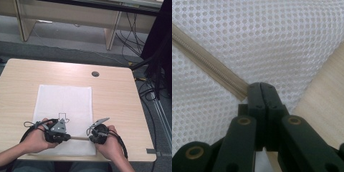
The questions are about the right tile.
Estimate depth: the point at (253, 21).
4.0 in

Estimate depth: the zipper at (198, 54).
4.1 in

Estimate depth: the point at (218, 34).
4.2 in

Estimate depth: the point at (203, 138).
3.6 in

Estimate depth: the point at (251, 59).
4.0 in

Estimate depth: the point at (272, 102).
2.9 in

